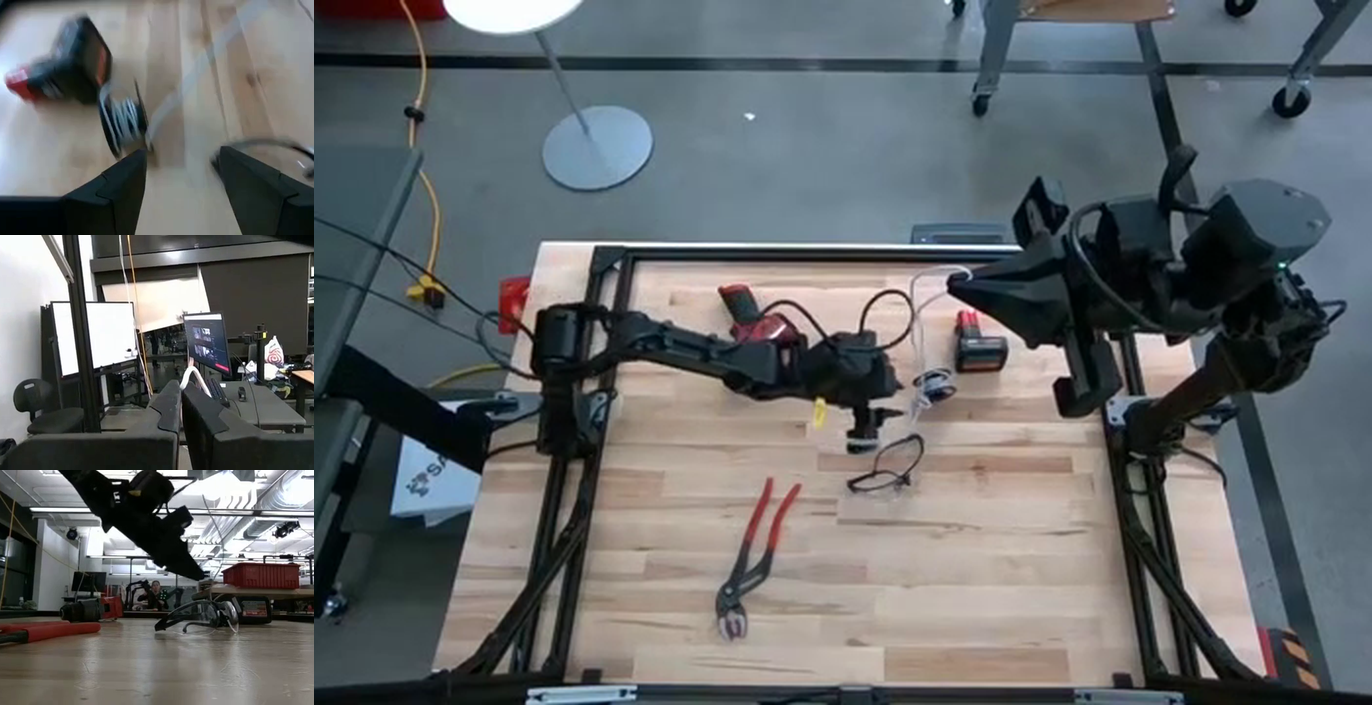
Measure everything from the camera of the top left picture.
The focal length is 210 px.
Find the distance between the spool at (125, 124) and the camera. (Unit: inches) Answer in JSON.
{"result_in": 7.3}
Answer this for the image: the spot at (158, 143) closer to the camera than the spot at (298, 45)? Answer in JSON.
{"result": true}
Now determine: the spot at (301, 134) or the spot at (129, 70), which is farther from the camera? Answer in JSON.
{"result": "spot at (129, 70)"}
